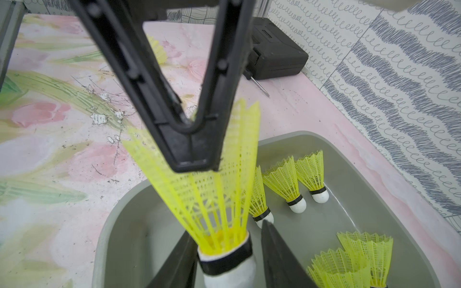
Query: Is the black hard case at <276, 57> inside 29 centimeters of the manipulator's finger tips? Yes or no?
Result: no
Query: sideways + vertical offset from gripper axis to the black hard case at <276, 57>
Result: 12.4 centimeters right / 8.2 centimeters up
